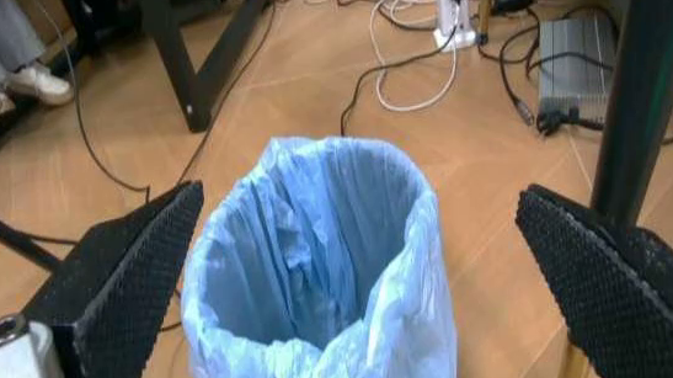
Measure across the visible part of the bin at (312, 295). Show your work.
Real size ≈ 23.7 cm
Opposite edges: (181, 294), (450, 297)
Apparent size = √((450 − 181)² + (297 − 294)²) = 269 px
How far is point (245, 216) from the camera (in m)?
0.435
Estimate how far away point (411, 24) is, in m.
1.162
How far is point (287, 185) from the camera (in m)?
0.451
